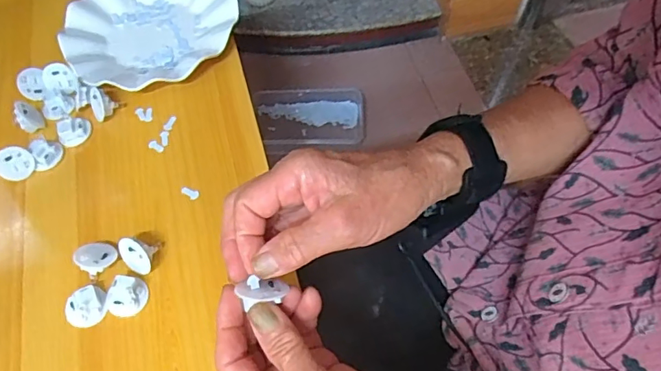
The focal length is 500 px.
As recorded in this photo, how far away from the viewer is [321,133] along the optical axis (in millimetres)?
1117

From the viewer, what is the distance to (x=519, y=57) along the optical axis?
1224 mm

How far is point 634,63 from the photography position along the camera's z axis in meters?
0.36

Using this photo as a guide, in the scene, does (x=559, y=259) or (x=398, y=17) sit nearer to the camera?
(x=559, y=259)

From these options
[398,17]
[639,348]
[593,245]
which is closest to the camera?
[639,348]

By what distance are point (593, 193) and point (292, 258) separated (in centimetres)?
19.3

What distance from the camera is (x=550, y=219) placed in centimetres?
35.3

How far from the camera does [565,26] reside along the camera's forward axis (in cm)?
127.2

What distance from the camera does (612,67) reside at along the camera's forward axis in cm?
37.9

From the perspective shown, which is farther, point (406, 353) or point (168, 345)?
point (406, 353)

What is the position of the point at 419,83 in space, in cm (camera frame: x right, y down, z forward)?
(19.5, -23.1, 120.9)

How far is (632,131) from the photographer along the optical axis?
335mm

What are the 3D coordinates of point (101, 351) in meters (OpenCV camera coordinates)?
(-0.173, 0.126, 0.351)

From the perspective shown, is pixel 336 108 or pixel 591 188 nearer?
pixel 591 188

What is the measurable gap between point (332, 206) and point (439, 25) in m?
1.05

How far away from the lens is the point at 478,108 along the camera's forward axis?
1169 mm

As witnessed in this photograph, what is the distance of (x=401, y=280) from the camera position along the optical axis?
0.42m

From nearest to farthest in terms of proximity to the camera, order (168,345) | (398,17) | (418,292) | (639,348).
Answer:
(639,348), (168,345), (418,292), (398,17)

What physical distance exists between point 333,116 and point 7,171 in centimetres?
78.5

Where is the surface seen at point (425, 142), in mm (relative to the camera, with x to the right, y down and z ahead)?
(56, -26, 323)

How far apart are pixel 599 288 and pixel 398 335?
17.8 cm

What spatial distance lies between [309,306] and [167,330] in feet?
0.42

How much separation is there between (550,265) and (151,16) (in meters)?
0.46
